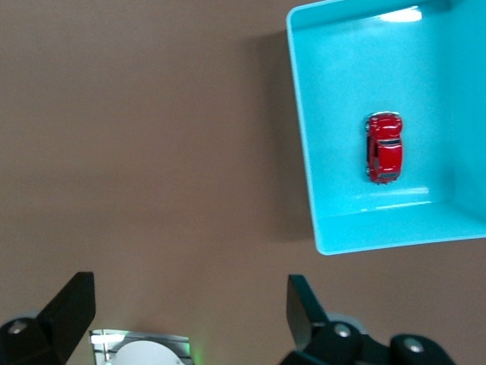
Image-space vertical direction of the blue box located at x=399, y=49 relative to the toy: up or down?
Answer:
up
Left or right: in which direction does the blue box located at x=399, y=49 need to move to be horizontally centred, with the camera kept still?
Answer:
left
